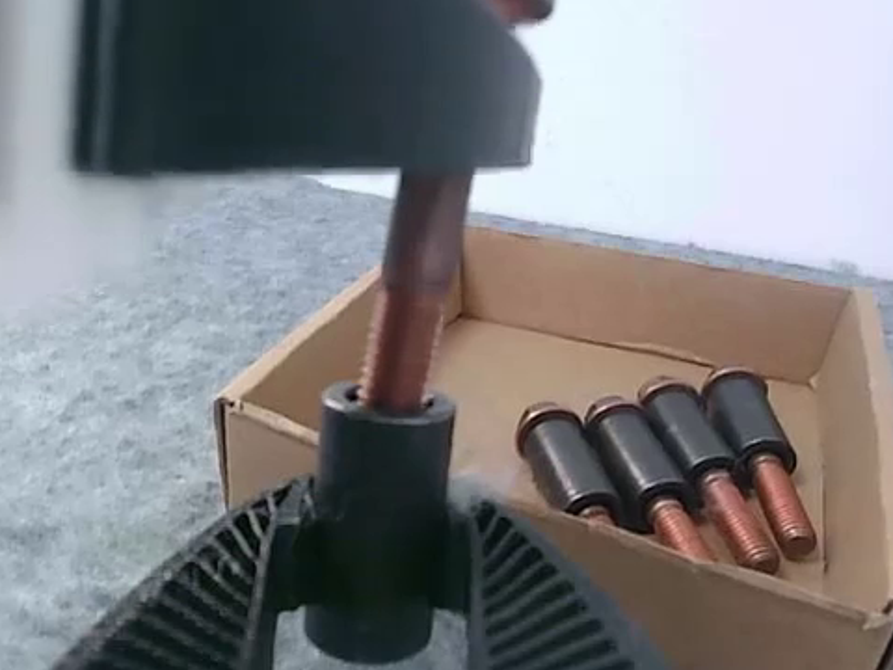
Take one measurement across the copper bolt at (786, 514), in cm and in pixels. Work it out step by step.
Actual size ≈ 4.0 cm
Edges: (758, 454), (805, 555)
Apparent size = sqrt((805 - 758)^2 + (555 - 454)^2) = 111 px
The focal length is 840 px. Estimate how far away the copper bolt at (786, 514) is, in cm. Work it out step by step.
Depth = focal length * actual size / apparent size = 840 * 4.0 / 111 = 30.3 cm
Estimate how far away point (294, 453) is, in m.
0.24
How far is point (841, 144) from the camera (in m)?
0.49
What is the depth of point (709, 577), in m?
0.20
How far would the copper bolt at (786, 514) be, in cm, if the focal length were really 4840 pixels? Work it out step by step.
Depth = focal length * actual size / apparent size = 4840 * 4.0 / 111 = 174.4 cm
